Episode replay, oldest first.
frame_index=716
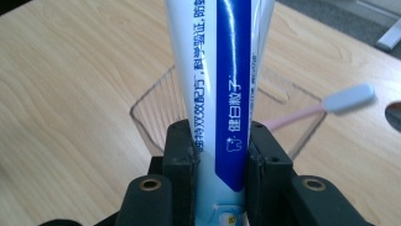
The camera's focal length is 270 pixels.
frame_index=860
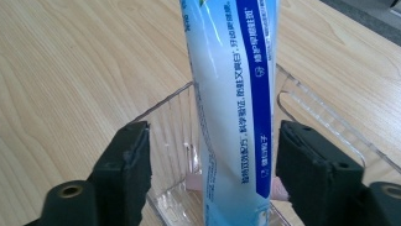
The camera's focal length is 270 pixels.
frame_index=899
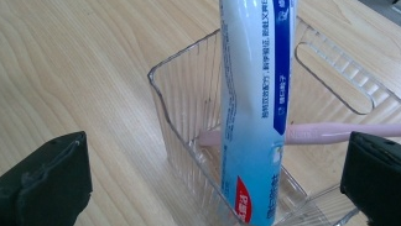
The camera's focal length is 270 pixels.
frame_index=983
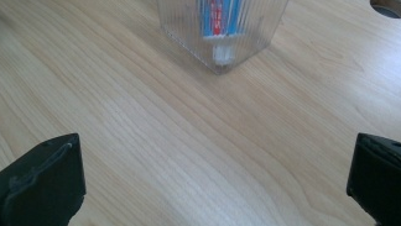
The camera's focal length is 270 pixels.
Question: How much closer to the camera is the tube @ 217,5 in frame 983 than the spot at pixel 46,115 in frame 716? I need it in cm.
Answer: 10.0 centimetres

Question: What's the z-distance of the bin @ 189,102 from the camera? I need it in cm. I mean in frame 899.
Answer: 18.6 centimetres

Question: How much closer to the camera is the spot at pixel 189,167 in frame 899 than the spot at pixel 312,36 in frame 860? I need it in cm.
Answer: 16.2 centimetres

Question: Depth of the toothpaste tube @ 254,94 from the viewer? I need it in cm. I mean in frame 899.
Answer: 14.0 centimetres

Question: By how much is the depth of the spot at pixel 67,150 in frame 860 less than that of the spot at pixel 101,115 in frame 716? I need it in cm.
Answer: 8.3 centimetres

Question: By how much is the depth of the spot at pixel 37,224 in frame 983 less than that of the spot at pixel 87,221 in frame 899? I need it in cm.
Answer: 13.6 centimetres

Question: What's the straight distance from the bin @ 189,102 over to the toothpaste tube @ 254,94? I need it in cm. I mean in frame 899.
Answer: 5.8 centimetres

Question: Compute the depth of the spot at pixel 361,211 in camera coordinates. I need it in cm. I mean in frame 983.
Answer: 19.6 centimetres

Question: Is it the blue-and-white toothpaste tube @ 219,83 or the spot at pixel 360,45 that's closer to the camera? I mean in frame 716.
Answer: The blue-and-white toothpaste tube @ 219,83

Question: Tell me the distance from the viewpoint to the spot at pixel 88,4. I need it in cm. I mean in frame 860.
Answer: 35.3 centimetres

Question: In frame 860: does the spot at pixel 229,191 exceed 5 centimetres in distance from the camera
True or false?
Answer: True

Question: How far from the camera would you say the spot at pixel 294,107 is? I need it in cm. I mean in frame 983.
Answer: 24.9 centimetres

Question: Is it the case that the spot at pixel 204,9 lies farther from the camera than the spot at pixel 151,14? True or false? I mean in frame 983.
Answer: False

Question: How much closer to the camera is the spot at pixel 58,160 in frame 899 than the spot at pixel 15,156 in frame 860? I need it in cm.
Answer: 16.3 centimetres

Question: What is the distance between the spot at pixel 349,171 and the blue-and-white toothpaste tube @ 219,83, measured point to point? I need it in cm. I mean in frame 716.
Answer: 25.4 centimetres

